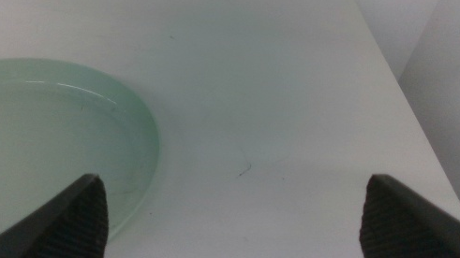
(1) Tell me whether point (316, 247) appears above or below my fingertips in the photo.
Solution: Below
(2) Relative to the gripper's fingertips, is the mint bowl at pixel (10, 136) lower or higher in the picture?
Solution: Higher
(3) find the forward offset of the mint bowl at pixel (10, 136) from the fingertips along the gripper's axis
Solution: Approximately 16.0cm
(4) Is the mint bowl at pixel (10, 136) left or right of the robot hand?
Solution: Left
